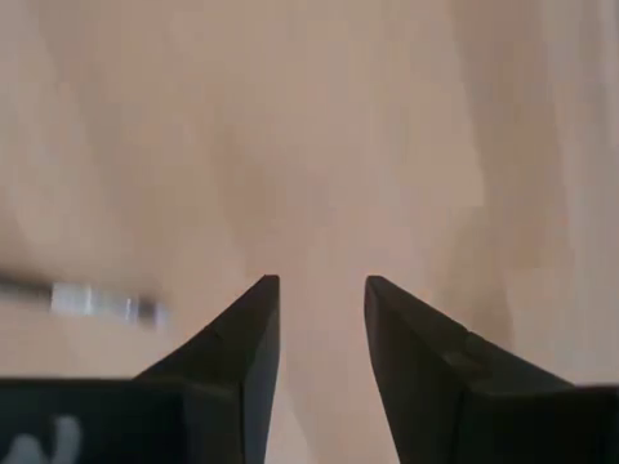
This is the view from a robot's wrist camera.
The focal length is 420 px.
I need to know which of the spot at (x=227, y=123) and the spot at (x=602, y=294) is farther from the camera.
the spot at (x=602, y=294)
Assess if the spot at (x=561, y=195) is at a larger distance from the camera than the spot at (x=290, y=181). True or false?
true
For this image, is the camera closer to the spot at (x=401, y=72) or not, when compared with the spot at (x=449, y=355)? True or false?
false
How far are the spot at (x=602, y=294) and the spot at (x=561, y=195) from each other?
0.075 m
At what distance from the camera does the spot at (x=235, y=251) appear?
0.220 m
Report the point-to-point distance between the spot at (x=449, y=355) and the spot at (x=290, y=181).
0.163 m
